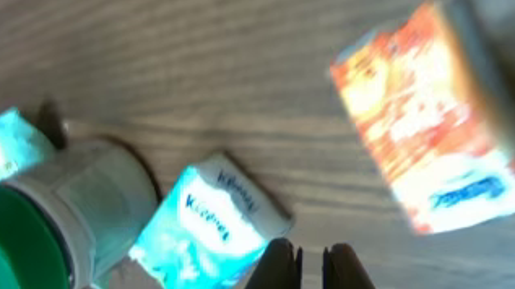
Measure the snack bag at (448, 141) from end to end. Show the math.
Physical size ≈ 7.1 cm
Edge pixels: (392, 27), (487, 218)
Size in the image = √((487 - 392)² + (218 - 27)²) = 213 px
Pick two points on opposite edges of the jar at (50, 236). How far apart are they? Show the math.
Physical size ≈ 6.2 cm
Edge pixels: (13, 177), (83, 288)
Size in the image = √((83 - 13)² + (288 - 177)²) = 131 px
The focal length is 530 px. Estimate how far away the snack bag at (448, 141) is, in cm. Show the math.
Distance from the camera = focal length × physical size / size in the image = 530 × 7.1 / 213 = 17.7 cm
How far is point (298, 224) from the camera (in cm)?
25.2
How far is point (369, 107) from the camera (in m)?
0.185
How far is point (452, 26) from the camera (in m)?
0.173
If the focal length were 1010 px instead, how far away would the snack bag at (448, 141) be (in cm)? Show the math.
Distance from the camera = focal length × physical size / size in the image = 1010 × 7.1 / 213 = 33.7 cm
